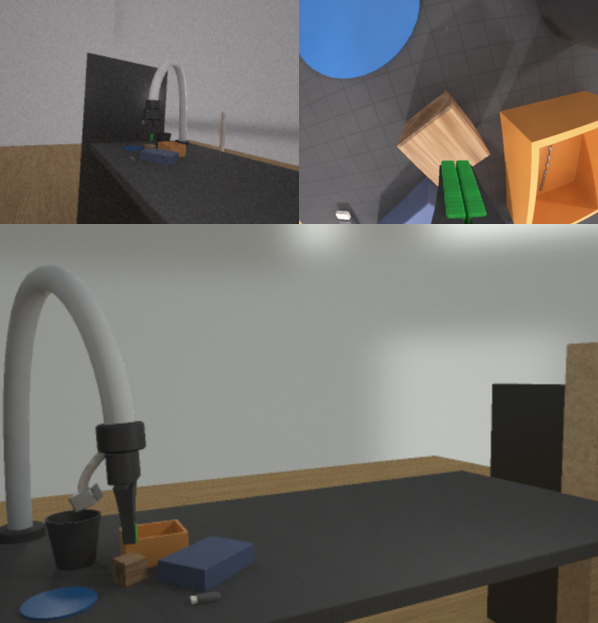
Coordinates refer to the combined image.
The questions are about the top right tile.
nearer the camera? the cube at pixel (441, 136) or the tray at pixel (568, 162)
cube

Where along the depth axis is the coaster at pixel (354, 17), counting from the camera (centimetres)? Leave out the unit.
10.0

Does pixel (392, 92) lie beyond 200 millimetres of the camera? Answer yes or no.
no

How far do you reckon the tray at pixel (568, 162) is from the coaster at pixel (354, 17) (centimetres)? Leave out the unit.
21.5

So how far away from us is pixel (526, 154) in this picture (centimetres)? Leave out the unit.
9.5

